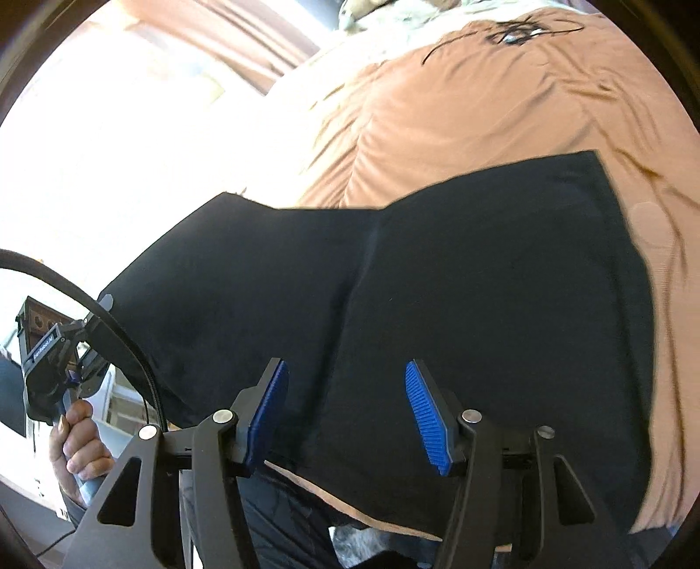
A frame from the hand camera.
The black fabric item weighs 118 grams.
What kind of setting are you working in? Indoors, at a bed.
What is the Euclidean distance between pixel (395, 110) and the brown bedspread at (460, 110)? Around 13.5 centimeters
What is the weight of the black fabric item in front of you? The black fabric item weighs 118 grams.
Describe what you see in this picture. A large piece of black fabric is stretched out over a peach-coloured bed cover, with a hand holding a gripper device at the left and two blue-padded gripper fingers in front.
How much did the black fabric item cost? Can't tell from the photo.
